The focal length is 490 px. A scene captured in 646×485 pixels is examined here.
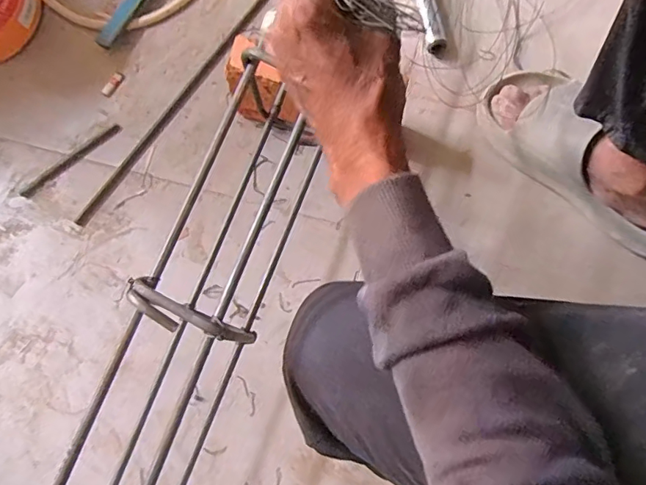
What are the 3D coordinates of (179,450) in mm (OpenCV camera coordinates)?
(-151, 219, 513)

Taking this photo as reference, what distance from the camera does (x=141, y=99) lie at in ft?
2.00

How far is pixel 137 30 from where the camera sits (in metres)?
0.63

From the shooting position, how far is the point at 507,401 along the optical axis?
24.5 cm

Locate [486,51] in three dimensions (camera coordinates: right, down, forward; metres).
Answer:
(0.203, -0.238, 0.606)

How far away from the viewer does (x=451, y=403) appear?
0.24m

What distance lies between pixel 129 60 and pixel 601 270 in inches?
24.38

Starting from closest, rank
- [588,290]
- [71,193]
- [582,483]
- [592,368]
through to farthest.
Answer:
[582,483], [592,368], [588,290], [71,193]

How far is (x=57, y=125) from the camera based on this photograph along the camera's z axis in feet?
1.99

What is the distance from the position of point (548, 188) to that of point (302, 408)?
1.268ft

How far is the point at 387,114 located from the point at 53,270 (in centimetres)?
46.2

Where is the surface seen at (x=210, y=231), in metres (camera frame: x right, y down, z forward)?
(-0.134, -0.014, 0.580)

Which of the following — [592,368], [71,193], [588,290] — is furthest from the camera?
[71,193]

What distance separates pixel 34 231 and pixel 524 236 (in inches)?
22.55

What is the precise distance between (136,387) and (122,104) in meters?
0.34

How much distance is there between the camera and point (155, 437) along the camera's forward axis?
526mm

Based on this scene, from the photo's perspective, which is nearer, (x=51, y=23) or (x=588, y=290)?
(x=588, y=290)

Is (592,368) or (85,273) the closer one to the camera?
(592,368)

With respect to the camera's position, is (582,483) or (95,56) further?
(95,56)

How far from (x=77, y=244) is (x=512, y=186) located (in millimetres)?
514

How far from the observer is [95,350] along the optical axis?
0.54 metres

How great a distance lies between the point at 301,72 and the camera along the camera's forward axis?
0.937 ft

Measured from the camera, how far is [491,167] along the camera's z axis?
0.57 meters
